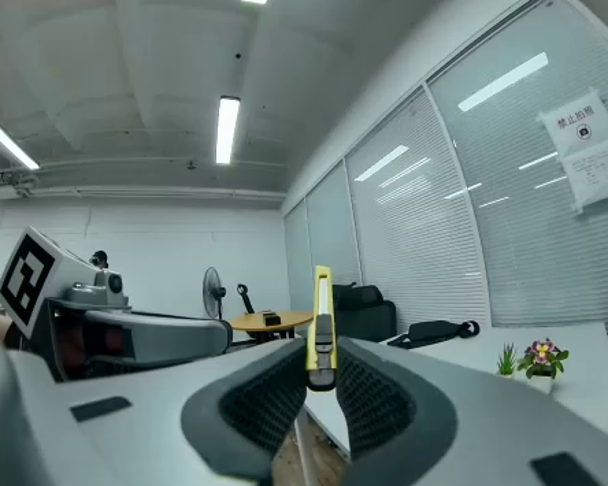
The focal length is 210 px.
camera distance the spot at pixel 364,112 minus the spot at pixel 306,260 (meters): -1.35
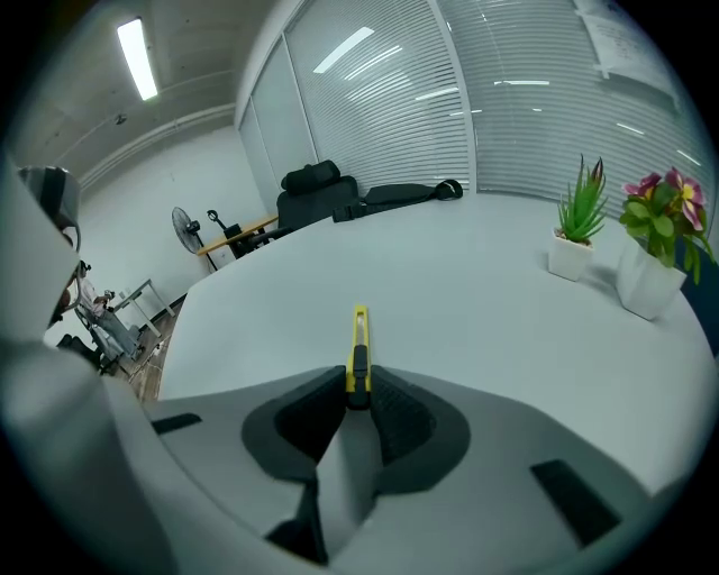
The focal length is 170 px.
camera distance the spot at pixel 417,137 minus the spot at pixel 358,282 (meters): 0.37
